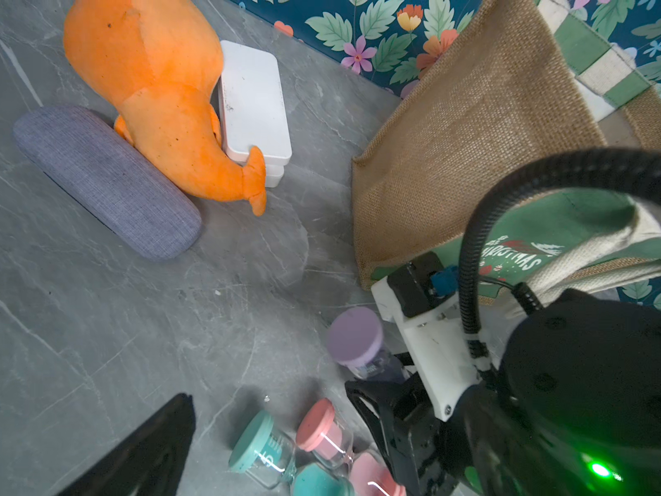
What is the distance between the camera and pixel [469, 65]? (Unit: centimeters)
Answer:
21.9 cm.
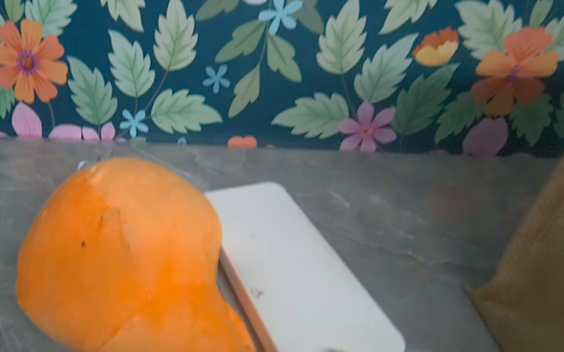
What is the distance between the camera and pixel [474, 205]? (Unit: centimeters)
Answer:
46.3 cm.
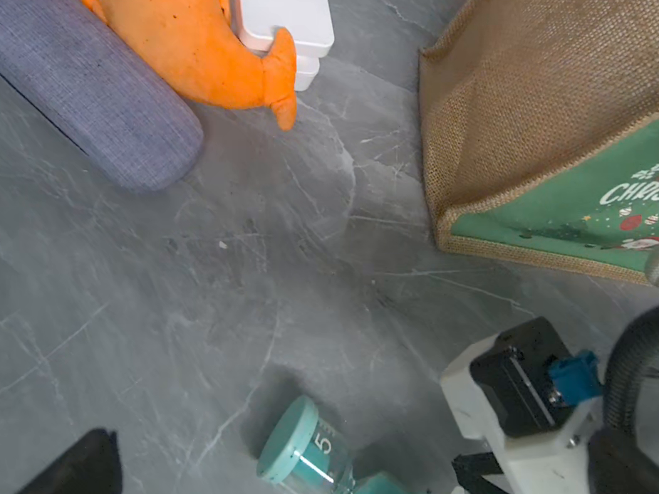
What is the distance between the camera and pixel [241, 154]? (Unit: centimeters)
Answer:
33.5 cm.
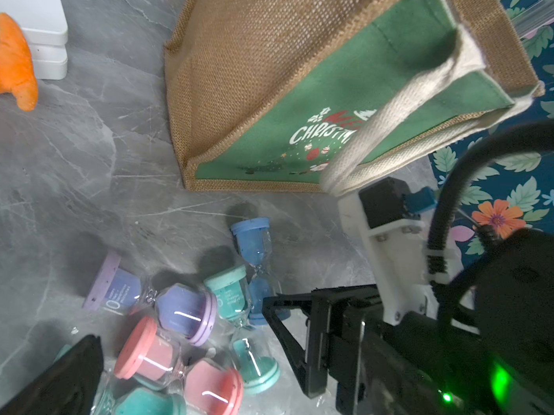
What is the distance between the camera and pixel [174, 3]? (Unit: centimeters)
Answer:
33.5 cm.
